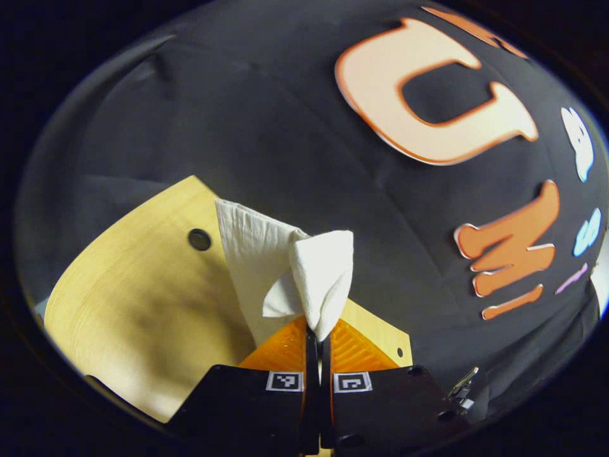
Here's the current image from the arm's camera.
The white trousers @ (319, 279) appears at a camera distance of 11 cm.
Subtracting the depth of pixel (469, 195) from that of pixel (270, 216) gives 17 cm.
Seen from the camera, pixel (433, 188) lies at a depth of 35 cm.
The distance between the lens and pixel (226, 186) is 47 cm.
